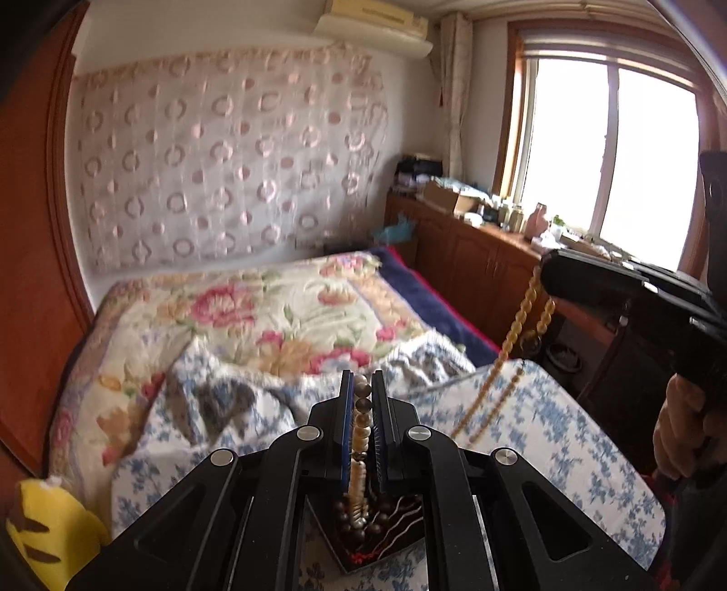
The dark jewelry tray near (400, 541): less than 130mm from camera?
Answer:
No
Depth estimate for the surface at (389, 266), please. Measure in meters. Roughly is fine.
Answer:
~1.39m
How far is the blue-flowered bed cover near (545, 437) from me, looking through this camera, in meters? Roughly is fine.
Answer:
~0.31m
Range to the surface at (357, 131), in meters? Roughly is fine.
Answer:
~1.73m
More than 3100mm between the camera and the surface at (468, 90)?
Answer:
No
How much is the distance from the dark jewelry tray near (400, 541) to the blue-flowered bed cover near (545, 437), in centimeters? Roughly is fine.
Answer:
~26cm
